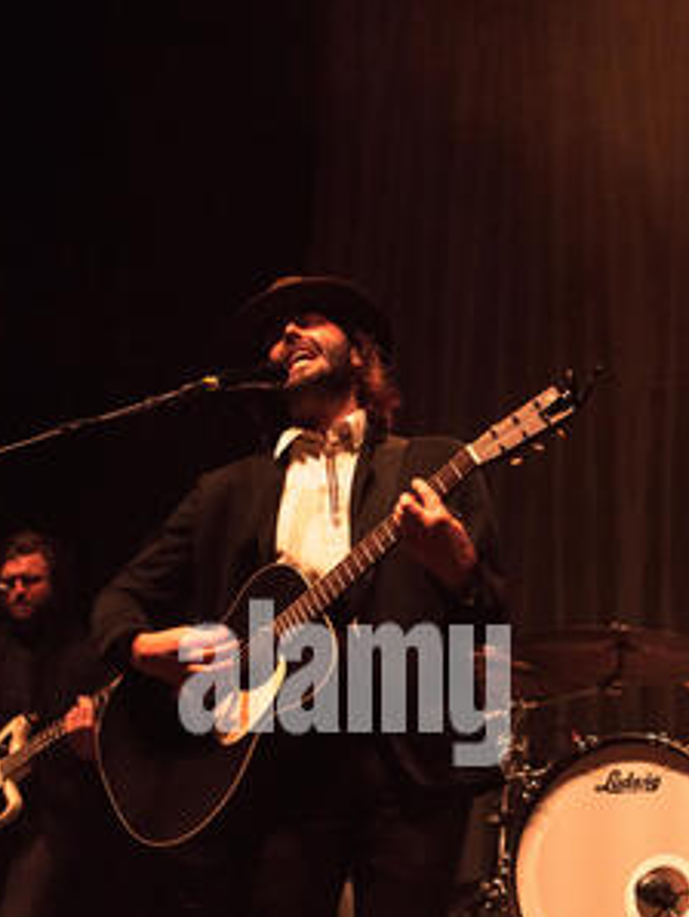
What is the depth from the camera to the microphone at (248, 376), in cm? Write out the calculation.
Edges: (203, 378), (284, 377)
Physical size across the view ~ 14.1 cm
Apparent size = sqrt((284 - 203)**2 + (378 - 377)**2) = 81 px
Focal length ~ 1770 px
Depth = focal length * physical size / apparent size = 1770 * 14.1 / 81 = 308.1 cm
